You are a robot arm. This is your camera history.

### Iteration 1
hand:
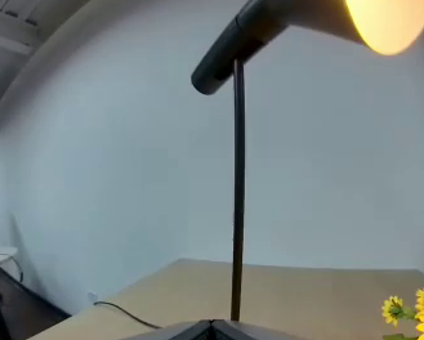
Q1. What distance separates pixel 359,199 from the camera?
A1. 58.0 cm


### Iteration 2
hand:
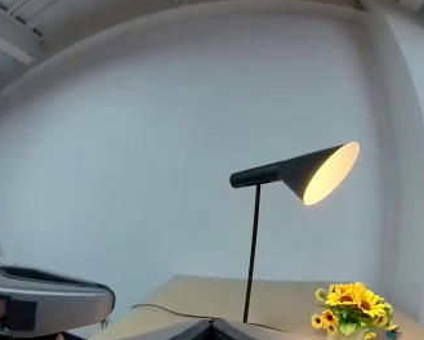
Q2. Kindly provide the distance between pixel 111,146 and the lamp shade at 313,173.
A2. 123.4 cm

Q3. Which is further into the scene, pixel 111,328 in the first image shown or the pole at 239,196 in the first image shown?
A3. pixel 111,328 in the first image shown

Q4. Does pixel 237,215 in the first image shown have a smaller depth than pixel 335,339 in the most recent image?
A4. yes

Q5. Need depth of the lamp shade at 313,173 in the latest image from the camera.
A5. 31.2 cm

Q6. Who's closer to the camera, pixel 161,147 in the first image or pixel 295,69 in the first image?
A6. pixel 295,69 in the first image

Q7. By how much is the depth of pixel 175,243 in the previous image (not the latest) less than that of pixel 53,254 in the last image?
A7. 33.6 cm

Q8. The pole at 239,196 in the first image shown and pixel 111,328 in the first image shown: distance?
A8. 38.1 cm

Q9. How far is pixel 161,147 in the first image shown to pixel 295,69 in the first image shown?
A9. 63.6 cm

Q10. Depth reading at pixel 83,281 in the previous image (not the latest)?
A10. 105.1 cm

